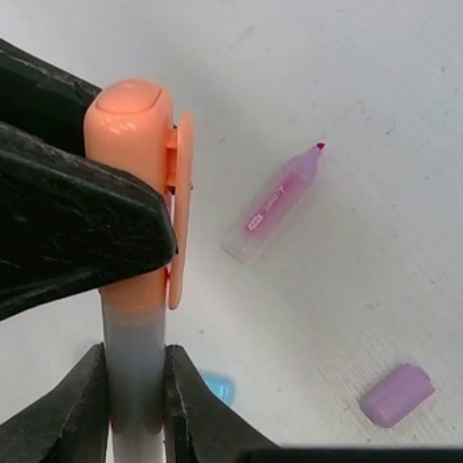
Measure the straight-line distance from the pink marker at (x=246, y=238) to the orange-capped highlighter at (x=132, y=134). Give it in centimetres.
The direct distance between the pink marker at (x=246, y=238) and the orange-capped highlighter at (x=132, y=134) works out to 29.1 cm.
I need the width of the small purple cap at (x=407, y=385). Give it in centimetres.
The span of the small purple cap at (x=407, y=385) from edge to edge is 2.4 cm.
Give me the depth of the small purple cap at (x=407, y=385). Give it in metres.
The camera is separated from the small purple cap at (x=407, y=385) by 0.325 m.
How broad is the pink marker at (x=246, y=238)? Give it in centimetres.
The estimated width of the pink marker at (x=246, y=238) is 2.3 cm.
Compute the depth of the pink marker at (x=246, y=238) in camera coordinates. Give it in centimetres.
From the viewpoint of this photo, the pink marker at (x=246, y=238) is 37.6 cm away.
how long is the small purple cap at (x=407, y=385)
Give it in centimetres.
The real-world length of the small purple cap at (x=407, y=385) comes to approximately 4.4 cm.
